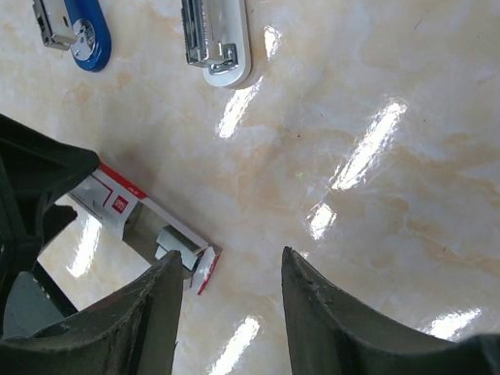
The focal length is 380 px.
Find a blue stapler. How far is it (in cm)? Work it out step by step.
Pixel: (66, 7)
Edges: (39, 27), (100, 9)
Size in the image = √((100 − 39)² + (27 − 9)²) = 64 px
True size ≈ 4.3 cm
Distance from the camera = focal length × true size / size in the image = 380 × 4.3 / 64 = 25.5 cm
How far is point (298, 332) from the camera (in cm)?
10.7
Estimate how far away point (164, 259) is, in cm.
13.1
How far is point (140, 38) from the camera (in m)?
0.253
